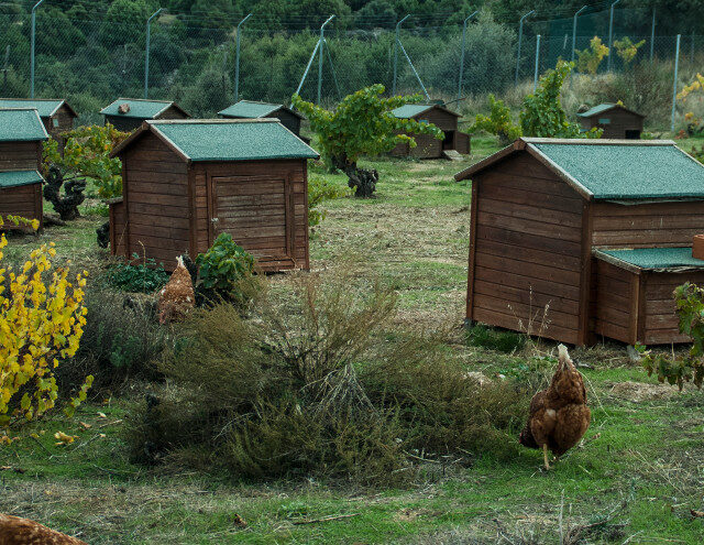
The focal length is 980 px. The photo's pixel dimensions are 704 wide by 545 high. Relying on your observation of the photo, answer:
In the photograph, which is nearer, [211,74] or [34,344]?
[34,344]

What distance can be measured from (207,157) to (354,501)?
806 cm

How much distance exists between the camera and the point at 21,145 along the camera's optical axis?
1717cm

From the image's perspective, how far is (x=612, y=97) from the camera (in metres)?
35.6

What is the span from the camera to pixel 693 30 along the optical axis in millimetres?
40344

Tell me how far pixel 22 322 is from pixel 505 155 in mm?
5530

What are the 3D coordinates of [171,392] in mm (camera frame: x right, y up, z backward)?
(-1421, -941, -7727)

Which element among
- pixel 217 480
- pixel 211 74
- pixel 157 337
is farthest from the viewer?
pixel 211 74

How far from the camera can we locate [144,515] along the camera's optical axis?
5418 mm

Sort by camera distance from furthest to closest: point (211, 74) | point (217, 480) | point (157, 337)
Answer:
point (211, 74)
point (157, 337)
point (217, 480)

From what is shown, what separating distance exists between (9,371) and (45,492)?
78 cm

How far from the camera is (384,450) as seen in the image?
6145mm

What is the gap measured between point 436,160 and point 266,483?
2330 centimetres

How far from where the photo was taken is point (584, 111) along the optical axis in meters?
33.4

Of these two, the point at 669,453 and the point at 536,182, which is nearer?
the point at 669,453

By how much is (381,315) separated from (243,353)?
0.97 m

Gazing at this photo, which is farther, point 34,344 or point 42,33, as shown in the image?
point 42,33

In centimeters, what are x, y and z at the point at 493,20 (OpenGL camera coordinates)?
(677, 1206, -4712)

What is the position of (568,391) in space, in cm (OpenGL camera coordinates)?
(134, -74, -611)

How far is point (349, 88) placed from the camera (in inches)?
1583

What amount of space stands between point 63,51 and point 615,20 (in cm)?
2315

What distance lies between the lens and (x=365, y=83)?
1601 inches

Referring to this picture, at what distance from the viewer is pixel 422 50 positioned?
148ft
